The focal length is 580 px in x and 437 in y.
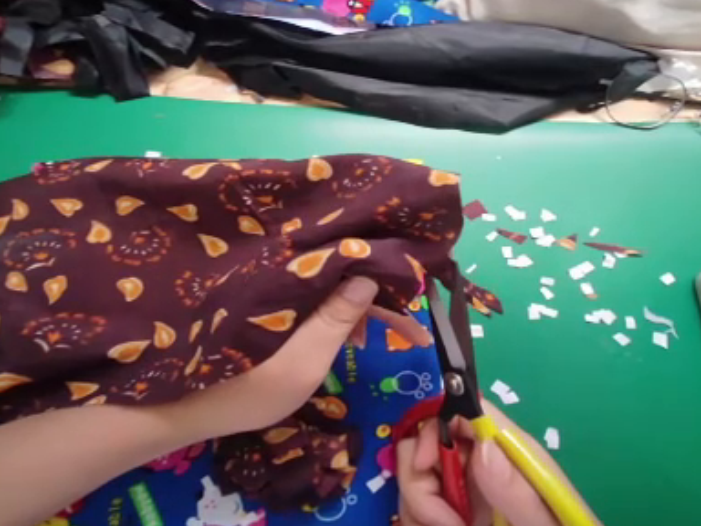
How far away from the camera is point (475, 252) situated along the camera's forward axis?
340mm

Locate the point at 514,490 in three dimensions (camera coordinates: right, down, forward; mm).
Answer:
(51, 92, 203)

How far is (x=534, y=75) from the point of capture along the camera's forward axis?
13.30 inches

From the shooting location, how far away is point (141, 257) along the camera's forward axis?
297mm

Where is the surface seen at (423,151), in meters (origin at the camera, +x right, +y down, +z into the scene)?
(0.046, -0.093, 0.353)

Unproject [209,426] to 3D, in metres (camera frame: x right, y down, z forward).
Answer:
(-0.054, 0.080, 0.241)

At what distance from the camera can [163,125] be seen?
13.47 inches

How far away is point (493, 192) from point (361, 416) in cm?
17.9

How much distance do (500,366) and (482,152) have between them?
0.165 metres

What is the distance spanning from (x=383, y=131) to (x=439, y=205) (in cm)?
16.3

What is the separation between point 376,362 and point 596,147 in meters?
0.225

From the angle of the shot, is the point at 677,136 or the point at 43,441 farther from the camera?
the point at 677,136

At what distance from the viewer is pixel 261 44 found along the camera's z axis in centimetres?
33.6

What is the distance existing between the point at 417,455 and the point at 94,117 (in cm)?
29.6

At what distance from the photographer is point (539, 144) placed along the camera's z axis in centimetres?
35.9

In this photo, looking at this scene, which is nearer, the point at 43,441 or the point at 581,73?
the point at 43,441

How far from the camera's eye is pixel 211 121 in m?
0.346

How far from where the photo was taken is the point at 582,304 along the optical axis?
1.114 feet

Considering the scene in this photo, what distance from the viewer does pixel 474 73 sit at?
13.17 inches

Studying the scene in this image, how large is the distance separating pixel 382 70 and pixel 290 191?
0.142 metres
